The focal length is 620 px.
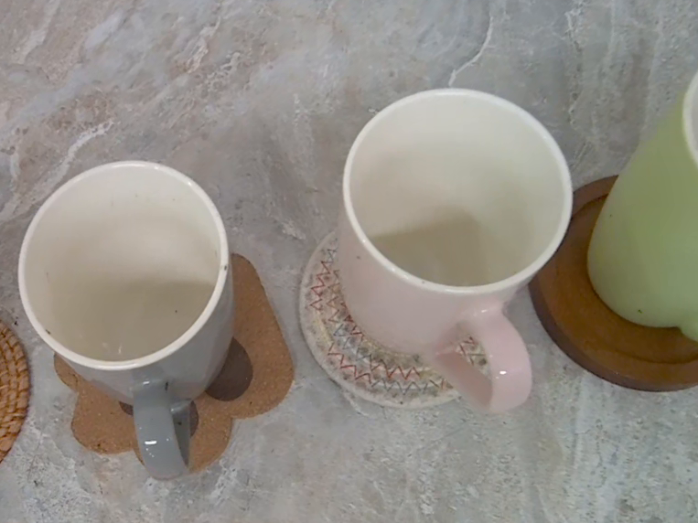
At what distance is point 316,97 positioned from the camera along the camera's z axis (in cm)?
39.8

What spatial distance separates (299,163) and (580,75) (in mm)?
173

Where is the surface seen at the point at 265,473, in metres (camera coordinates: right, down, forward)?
(-0.043, 0.101, 0.301)

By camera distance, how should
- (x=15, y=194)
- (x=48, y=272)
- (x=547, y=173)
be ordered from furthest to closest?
(x=15, y=194) → (x=547, y=173) → (x=48, y=272)

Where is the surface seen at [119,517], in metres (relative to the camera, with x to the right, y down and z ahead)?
(-0.116, 0.121, 0.284)

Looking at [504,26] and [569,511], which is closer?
[569,511]

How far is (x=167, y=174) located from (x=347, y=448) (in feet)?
0.515

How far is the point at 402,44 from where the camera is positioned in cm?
41.9

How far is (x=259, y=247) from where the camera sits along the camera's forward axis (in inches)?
13.91

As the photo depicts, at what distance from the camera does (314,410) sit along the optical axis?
1.040 ft

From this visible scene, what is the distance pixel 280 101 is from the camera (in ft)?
1.298

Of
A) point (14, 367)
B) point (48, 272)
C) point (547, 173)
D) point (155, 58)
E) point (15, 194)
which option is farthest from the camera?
point (155, 58)

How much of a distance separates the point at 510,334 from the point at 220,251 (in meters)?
0.111

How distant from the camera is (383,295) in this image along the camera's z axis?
24.7 cm

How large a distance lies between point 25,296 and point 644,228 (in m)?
0.250

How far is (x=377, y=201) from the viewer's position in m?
0.283

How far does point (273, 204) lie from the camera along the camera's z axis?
365 millimetres

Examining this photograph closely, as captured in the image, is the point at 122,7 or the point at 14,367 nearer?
the point at 14,367

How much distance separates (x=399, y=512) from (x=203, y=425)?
0.344 feet

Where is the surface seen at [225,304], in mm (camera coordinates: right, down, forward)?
(-49, 16, 235)

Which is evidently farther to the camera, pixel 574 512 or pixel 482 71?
pixel 482 71

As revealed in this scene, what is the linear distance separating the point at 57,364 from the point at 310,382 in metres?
0.138

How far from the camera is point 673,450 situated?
0.327 m
